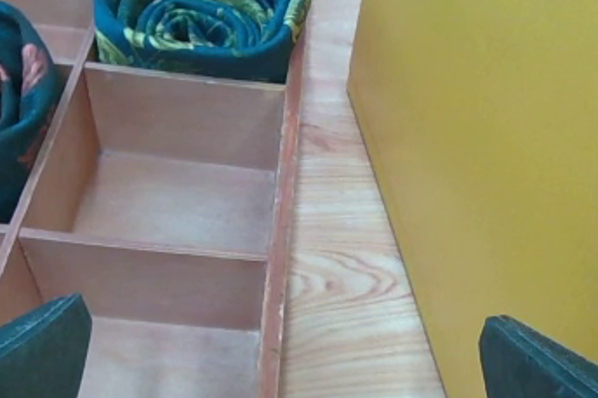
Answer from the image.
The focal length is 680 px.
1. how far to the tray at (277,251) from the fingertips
Looks like 7.4 centimetres.
